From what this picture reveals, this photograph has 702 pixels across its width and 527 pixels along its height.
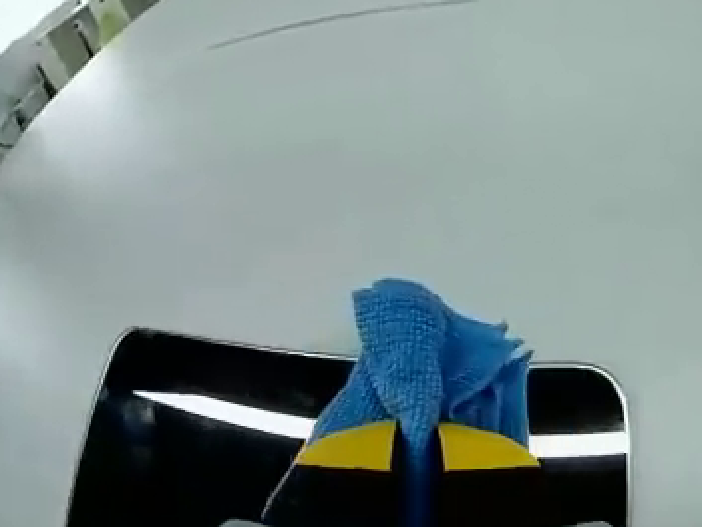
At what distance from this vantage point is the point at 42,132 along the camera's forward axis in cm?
50.3

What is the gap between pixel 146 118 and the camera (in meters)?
0.361

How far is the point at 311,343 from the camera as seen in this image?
0.554 feet

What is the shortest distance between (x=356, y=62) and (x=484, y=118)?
0.421 ft

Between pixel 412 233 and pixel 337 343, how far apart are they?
6.0cm

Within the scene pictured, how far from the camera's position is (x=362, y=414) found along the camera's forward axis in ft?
0.363

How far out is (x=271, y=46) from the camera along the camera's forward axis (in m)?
0.370

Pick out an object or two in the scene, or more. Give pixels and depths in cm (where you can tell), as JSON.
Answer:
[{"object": "blue cleaning cloth", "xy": [422, 360], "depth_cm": 11.0}, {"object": "dark rectangular mirror", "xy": [201, 468]}]

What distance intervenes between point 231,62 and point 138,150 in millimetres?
132

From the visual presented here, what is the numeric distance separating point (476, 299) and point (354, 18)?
327 mm

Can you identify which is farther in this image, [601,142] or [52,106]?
[52,106]

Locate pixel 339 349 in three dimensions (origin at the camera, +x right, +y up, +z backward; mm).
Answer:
(-5, -34, -164)

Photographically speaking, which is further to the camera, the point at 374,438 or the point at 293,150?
the point at 293,150

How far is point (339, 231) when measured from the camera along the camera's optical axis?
0.200 meters

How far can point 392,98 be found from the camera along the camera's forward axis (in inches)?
10.04

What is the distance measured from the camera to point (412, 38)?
0.990ft

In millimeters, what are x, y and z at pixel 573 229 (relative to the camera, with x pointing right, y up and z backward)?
(96, 14, -162)

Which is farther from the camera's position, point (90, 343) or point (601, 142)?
point (90, 343)
